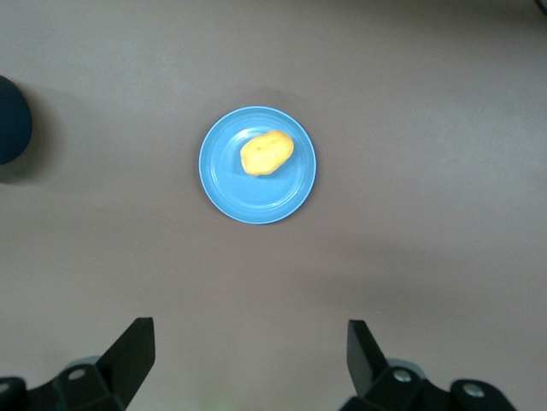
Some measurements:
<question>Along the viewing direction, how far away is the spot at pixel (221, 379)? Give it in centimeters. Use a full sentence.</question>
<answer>The camera's distance to the spot at pixel (221, 379) comes out to 65.6 centimetres.</answer>
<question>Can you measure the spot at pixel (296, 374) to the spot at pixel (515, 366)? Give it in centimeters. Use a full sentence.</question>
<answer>The spot at pixel (296, 374) and the spot at pixel (515, 366) sit about 43.7 centimetres from each other.</answer>
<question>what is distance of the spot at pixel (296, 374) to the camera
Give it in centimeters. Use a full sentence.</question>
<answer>The spot at pixel (296, 374) sits 65.4 centimetres from the camera.</answer>
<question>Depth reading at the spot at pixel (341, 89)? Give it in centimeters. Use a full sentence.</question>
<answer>The depth at the spot at pixel (341, 89) is 56.2 centimetres.</answer>
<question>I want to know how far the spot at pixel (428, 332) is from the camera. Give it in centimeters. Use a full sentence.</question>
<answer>From the lens, the spot at pixel (428, 332) is about 63.9 centimetres away.</answer>
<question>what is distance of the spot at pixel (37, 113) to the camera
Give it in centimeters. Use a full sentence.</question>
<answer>The depth of the spot at pixel (37, 113) is 56.6 centimetres.</answer>
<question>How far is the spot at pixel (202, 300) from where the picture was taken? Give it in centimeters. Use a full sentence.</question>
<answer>By my estimate, the spot at pixel (202, 300) is 62.6 centimetres from the camera.</answer>
